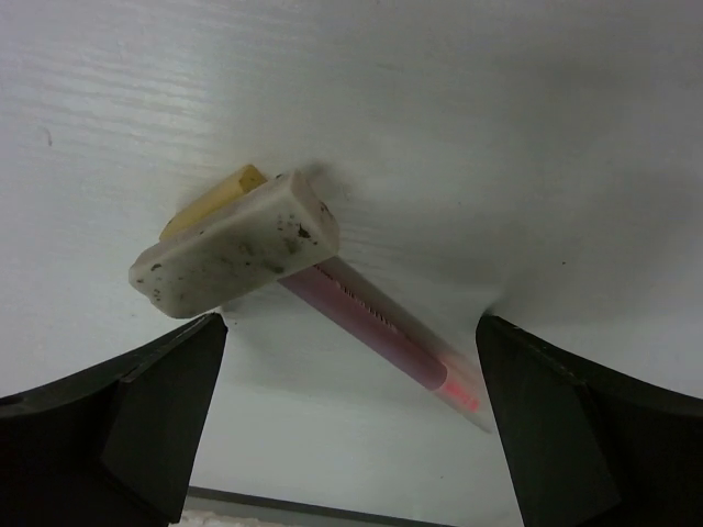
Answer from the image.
Operator: Which way, right or left, must a person slide the dirty beige eraser at (236, 245) in this image to put it in line with the gripper?
Robot: right
Operator: with the gripper stationary, does the pink-red pen at (385, 331) need to move left to line up with it? (Y/N)
Robot: Y
Operator: Toward the dirty beige eraser at (236, 245) in the image: is the pink-red pen at (385, 331) moved up or down?
Robot: up
